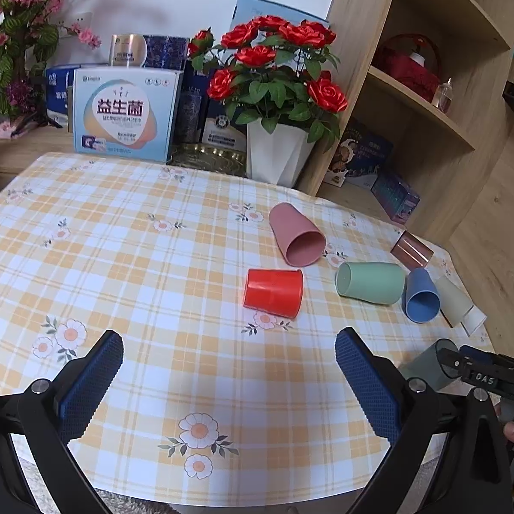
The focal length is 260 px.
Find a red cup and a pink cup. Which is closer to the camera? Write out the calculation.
Red cup: pixel (275, 292), depth ≈ 30.4 cm
Pink cup: pixel (287, 218), depth ≈ 41.5 cm
Depths: 30.4 < 41.5
Answer: red cup
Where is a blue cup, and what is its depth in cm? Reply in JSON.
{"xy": [421, 302], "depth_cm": 40.3}
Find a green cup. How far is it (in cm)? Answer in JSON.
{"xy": [373, 282], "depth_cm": 36.0}
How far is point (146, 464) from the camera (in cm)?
17.7
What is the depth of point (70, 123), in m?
0.689
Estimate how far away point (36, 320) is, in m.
0.245
